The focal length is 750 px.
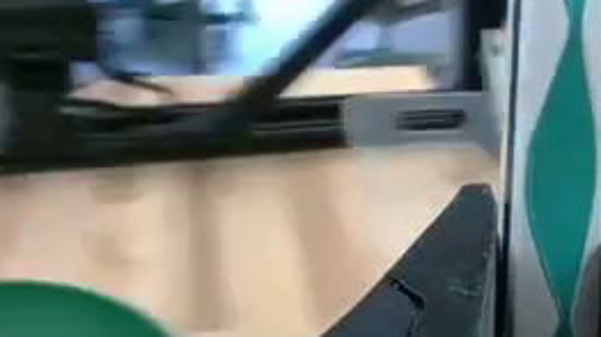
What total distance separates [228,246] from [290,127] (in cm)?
16.1

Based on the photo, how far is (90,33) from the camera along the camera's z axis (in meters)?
0.593

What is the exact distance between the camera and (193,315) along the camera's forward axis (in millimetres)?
486

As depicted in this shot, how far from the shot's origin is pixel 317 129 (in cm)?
67.4

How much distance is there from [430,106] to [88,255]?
0.894 feet

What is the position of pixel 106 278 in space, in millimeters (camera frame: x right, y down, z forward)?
(-118, 68, 520)

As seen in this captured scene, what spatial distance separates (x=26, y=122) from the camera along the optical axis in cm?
63.0

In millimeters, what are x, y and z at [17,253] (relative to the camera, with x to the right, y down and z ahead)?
(-180, 53, 549)

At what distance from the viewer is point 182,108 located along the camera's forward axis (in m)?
0.697

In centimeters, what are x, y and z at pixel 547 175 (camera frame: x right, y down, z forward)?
(2.8, 0.1, 8.3)

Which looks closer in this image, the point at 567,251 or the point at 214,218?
the point at 567,251

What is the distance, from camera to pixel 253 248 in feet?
1.787

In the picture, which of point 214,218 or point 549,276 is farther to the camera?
point 214,218

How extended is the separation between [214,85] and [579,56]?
2.265 feet

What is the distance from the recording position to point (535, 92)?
0.083m

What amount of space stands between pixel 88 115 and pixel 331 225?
0.244 meters

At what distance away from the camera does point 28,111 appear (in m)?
0.627

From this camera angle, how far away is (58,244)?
0.555 m

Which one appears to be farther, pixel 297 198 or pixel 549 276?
pixel 297 198

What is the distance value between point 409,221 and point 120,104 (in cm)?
29.3

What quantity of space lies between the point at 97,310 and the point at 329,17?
310mm
